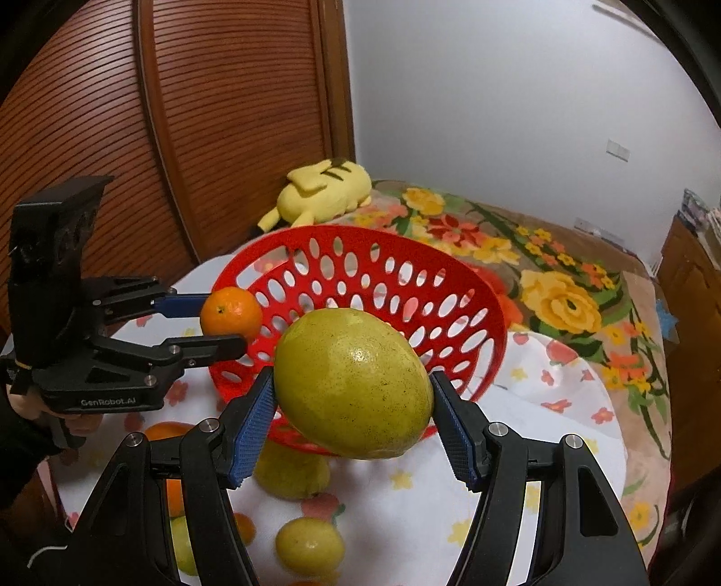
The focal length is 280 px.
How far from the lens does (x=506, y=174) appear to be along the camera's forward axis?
1550mm

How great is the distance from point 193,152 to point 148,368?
2.587 ft

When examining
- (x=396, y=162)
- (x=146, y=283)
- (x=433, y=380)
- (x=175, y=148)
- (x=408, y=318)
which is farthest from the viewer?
(x=396, y=162)

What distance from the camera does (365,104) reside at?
5.761 feet

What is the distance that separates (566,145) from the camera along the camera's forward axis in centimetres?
115.5

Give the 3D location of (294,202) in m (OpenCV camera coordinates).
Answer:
(-0.200, -0.331, 0.901)

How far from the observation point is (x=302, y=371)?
8.8 cm

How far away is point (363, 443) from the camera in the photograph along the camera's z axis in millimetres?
82

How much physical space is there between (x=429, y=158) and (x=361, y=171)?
3.473 feet

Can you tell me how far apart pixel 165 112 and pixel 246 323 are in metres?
0.76

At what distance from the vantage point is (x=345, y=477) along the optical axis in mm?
199

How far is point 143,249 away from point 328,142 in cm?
86.5

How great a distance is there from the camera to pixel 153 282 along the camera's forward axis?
0.591 ft

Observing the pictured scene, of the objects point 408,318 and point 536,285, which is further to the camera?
point 536,285

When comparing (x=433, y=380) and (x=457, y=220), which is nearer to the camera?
(x=433, y=380)

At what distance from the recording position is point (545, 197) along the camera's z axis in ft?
4.82

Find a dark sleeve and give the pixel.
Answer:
[18,446]

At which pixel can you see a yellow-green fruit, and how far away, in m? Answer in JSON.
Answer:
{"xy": [354, 383], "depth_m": 0.083}

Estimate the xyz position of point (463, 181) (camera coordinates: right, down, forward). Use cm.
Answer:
(79.9, -84.6, 177.9)
